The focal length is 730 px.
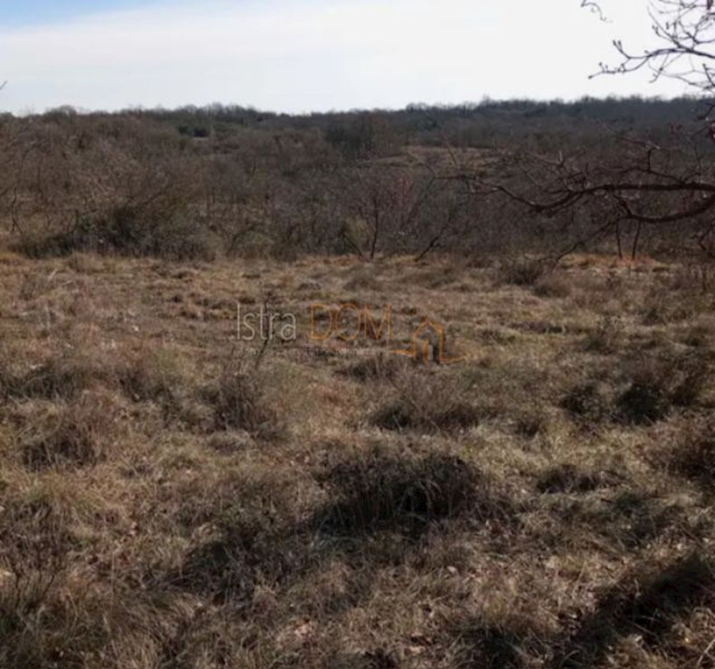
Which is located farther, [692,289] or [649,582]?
[692,289]

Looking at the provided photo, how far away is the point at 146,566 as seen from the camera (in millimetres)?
3016

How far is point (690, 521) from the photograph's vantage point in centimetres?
342

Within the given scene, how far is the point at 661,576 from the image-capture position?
293 cm

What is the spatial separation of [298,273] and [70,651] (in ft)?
28.9

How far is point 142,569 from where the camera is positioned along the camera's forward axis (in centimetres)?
300

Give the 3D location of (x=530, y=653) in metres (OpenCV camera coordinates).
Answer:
(0.60, 1.11, 2.54)

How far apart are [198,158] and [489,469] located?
52.8 ft

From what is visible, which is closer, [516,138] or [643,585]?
[643,585]

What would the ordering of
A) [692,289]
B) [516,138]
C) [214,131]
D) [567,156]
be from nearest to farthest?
[567,156], [516,138], [692,289], [214,131]

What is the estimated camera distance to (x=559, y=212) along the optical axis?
3928 mm

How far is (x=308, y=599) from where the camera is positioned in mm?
2818

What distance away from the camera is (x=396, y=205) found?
14.9 metres

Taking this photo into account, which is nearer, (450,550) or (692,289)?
(450,550)

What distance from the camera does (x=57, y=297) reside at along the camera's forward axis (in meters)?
7.94

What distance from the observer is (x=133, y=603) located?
2.71m

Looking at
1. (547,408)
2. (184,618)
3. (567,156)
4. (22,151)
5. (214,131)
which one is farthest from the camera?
(214,131)

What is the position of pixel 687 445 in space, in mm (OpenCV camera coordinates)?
(1863, 626, 4129)

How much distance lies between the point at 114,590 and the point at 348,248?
1220 cm

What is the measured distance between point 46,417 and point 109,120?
31498mm

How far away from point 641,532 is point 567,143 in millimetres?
5008

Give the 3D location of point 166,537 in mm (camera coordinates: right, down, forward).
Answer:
(-843, 896, 3225)

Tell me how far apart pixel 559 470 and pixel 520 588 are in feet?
3.63
